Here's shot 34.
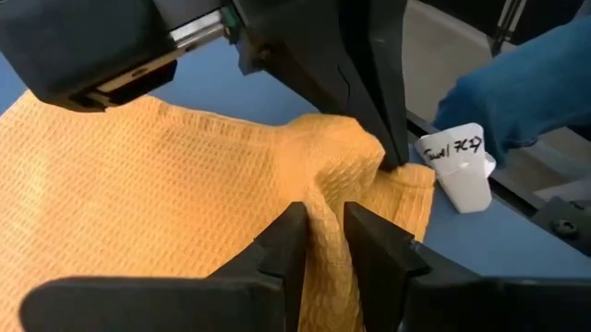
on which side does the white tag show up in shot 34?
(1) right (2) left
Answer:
1
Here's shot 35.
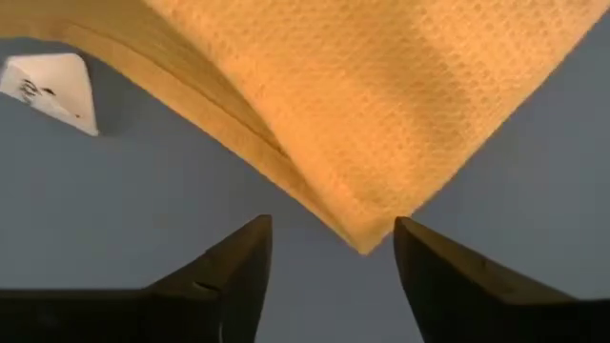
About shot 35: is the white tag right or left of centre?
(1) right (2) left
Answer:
2
